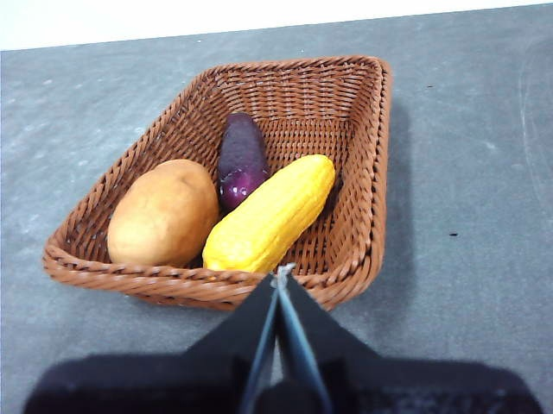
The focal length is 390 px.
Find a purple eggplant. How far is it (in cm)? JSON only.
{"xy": [243, 161], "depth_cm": 28.8}
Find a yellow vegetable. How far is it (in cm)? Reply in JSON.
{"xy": [252, 239], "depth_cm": 22.5}
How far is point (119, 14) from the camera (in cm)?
73.9
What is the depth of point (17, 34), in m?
0.799
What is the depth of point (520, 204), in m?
0.290
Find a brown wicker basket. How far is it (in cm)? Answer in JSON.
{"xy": [323, 105], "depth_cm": 39.8}
